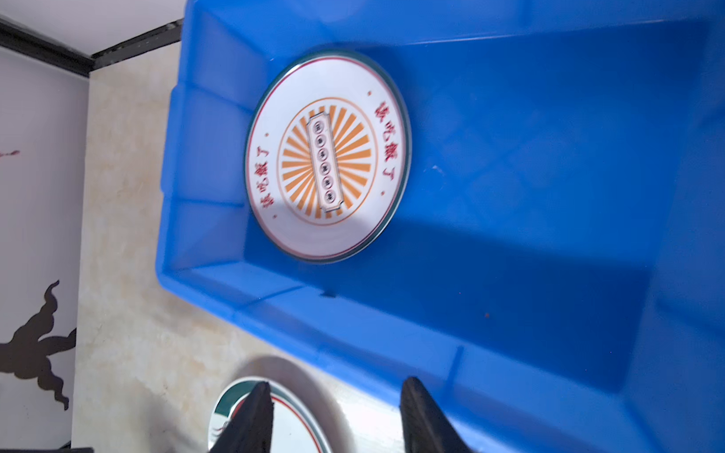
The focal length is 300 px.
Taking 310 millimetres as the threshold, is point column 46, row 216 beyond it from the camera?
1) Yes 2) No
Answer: 1) Yes
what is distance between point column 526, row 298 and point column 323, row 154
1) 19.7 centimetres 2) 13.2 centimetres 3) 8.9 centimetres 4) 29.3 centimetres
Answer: 1) 19.7 centimetres
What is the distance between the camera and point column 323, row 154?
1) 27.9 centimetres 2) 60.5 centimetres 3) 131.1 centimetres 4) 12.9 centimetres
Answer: 1) 27.9 centimetres
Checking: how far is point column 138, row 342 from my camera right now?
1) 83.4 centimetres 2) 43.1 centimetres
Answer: 2) 43.1 centimetres
